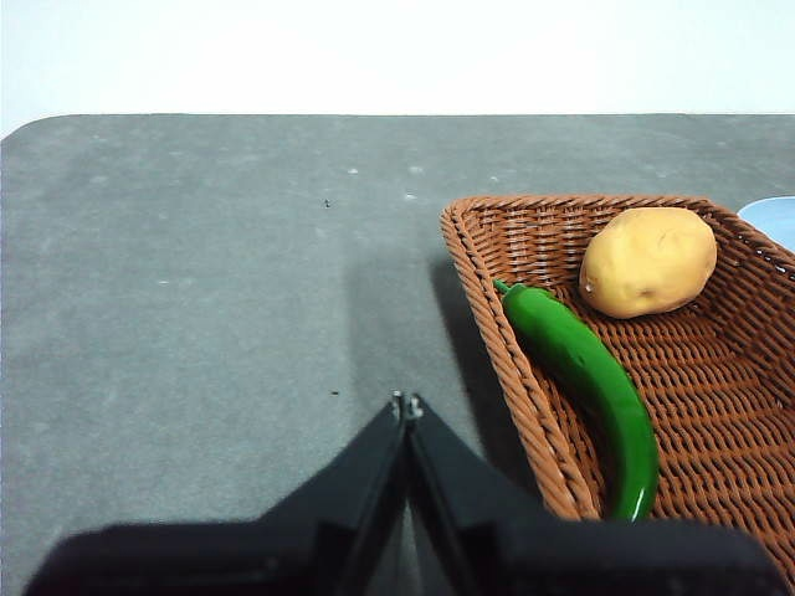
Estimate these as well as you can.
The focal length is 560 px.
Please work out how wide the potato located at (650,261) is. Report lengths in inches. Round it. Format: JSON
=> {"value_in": 3}
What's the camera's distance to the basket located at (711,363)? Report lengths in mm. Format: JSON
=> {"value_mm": 317}
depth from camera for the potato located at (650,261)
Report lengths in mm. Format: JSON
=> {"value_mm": 315}
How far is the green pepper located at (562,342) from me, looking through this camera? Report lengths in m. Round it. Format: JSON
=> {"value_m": 0.28}
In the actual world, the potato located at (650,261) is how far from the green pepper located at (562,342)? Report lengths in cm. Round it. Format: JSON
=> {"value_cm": 8}
